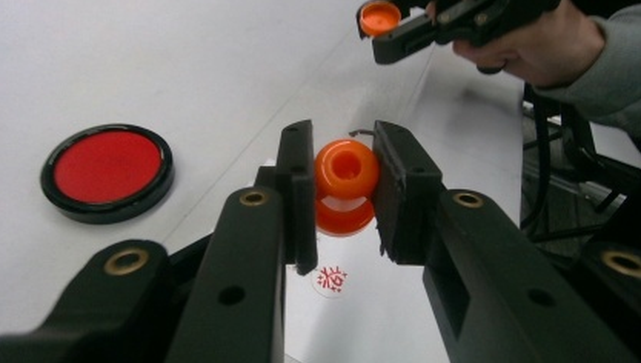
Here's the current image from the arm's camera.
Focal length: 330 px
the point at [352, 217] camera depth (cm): 10.3
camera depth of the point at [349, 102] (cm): 29.3
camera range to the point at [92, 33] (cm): 29.0
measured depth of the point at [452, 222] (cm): 6.8
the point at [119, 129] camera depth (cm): 21.2
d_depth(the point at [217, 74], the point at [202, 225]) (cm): 8.9
